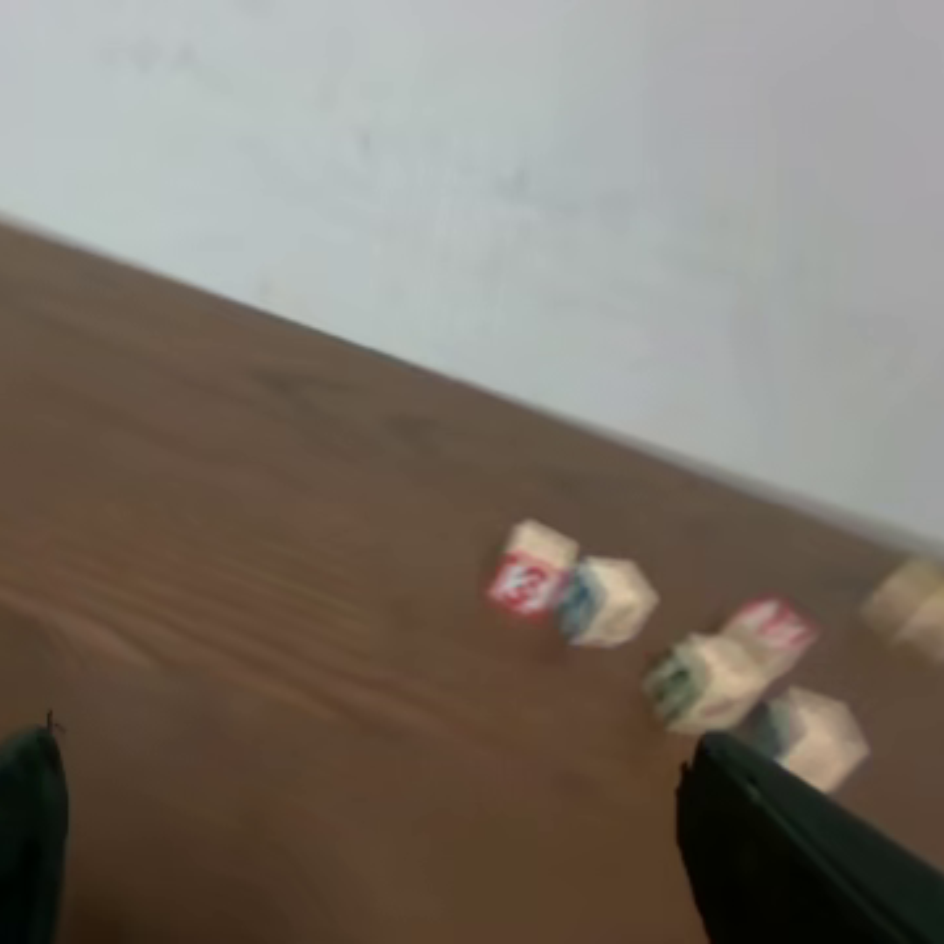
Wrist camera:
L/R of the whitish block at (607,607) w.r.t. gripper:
right
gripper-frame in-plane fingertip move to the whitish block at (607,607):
10.8 cm right and 15.9 cm down
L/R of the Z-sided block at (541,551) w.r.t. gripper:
right
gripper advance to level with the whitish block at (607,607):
26.0 cm
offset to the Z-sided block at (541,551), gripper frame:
7.9 cm right, 14.2 cm down and 28.1 cm forward
